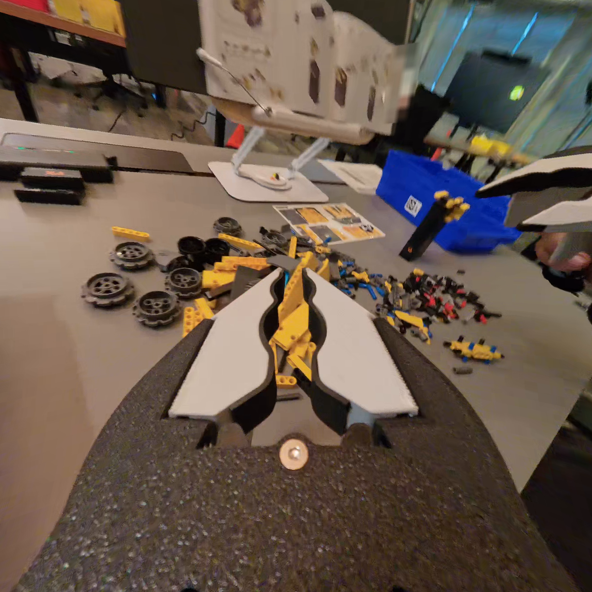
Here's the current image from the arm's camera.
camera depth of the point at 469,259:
521mm
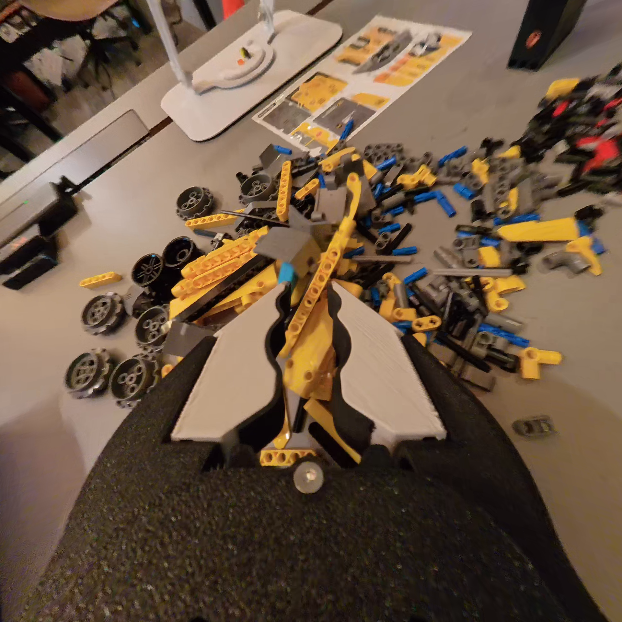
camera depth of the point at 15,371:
241mm
